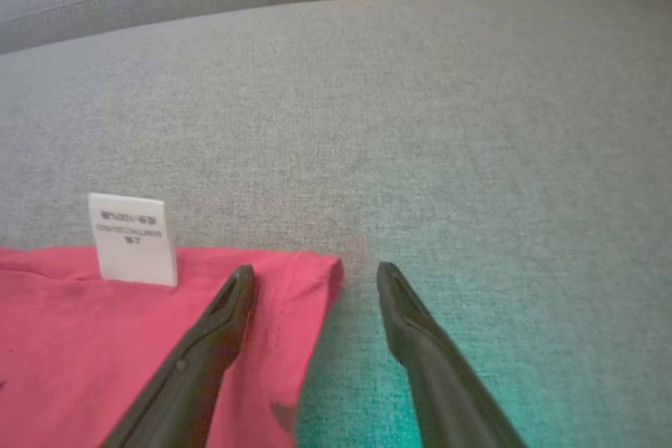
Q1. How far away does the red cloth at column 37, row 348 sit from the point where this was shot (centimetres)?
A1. I'd say 10.4 cm.

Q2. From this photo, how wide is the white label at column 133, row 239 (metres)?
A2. Somewhere near 0.026 m.

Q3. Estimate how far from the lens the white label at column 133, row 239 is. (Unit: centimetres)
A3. 10.0 cm, roughly.

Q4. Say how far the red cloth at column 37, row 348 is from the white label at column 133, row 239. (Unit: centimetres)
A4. The distance is about 5.4 cm.

